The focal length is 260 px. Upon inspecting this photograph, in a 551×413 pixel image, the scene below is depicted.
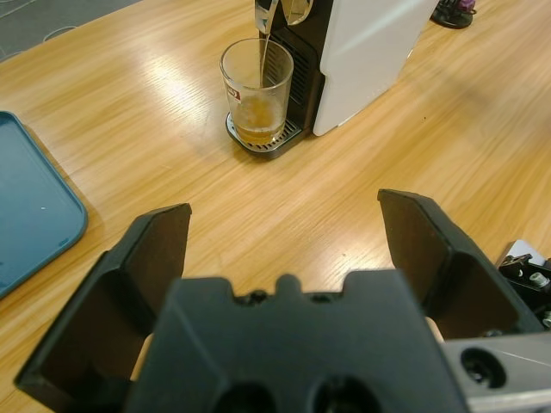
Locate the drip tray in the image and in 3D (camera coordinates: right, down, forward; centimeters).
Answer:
(266,151), at (-1.8, -8.9, 31.5)

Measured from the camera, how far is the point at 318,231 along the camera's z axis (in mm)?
306

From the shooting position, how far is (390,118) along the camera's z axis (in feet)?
1.262

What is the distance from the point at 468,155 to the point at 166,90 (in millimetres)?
449

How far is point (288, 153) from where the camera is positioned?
0.345 meters

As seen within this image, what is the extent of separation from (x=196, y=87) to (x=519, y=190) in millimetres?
486

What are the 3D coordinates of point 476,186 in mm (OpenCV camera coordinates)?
(269, -51, 351)

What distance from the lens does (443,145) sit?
0.373 metres

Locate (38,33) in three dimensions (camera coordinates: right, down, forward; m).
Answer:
(-1.417, -1.109, 1.406)

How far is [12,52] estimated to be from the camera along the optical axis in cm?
133.9

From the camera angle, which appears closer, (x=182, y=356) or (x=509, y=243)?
(x=182, y=356)

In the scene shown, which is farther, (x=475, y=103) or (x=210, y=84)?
(x=475, y=103)

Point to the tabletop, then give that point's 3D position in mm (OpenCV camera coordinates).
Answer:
[155, 95], at (-180, -183, 364)

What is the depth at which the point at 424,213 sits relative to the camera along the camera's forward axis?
0.088m

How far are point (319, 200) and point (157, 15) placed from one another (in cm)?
43.0

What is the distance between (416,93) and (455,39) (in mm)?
192

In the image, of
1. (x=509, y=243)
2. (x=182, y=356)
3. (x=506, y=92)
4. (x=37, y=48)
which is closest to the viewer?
(x=182, y=356)

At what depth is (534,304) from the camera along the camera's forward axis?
0.259 meters

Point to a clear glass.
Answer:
[256,90]

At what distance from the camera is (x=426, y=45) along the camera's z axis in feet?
1.508
